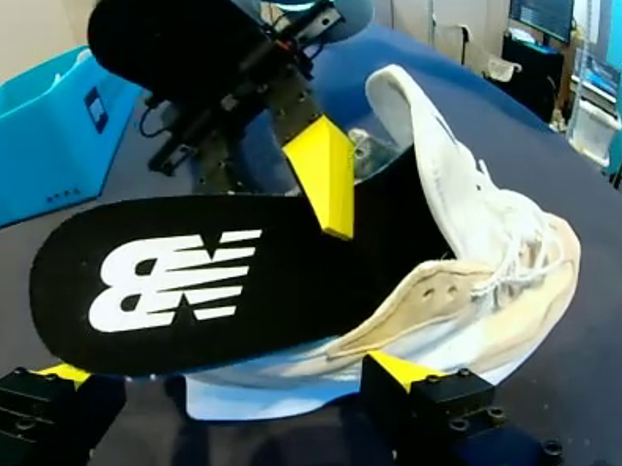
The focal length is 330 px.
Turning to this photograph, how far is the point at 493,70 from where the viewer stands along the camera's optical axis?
164.1cm

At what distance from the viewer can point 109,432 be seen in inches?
6.16

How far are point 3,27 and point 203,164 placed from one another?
257.4 cm

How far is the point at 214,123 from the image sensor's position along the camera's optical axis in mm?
161

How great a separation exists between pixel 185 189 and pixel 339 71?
14.48 inches

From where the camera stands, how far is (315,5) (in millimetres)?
134

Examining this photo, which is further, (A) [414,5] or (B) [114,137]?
(A) [414,5]

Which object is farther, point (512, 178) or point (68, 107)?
point (512, 178)

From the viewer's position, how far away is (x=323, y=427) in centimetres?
16.9

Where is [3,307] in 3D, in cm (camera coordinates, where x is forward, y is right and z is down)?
(21.5, -29.3, 7.7)

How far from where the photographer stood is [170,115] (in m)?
0.164

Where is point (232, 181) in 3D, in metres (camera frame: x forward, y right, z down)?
(0.157, -0.038, -0.025)

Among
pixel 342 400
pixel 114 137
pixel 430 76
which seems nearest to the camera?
pixel 342 400

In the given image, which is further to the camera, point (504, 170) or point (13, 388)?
point (504, 170)

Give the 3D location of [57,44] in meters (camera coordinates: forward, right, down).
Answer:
(1.597, -1.747, -1.401)

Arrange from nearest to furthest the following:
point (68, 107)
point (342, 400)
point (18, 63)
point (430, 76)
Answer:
point (342, 400), point (68, 107), point (430, 76), point (18, 63)

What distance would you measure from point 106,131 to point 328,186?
1.279 feet

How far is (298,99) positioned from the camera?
0.133 meters

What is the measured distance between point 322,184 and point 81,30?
8.807 feet

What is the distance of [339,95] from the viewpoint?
1.522 feet

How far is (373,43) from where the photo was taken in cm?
67.4

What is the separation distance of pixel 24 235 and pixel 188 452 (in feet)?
1.062

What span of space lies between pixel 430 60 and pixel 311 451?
0.679 metres
